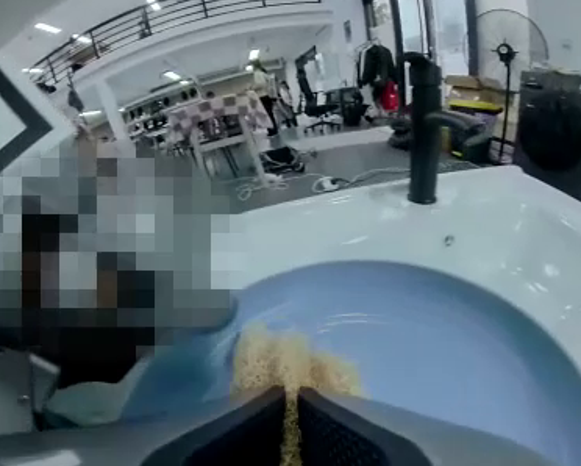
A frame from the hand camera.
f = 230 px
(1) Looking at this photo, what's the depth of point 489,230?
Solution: ~0.9 feet.
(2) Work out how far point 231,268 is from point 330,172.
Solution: ~6.1 feet.
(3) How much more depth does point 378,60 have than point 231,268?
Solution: ~10.4 feet.
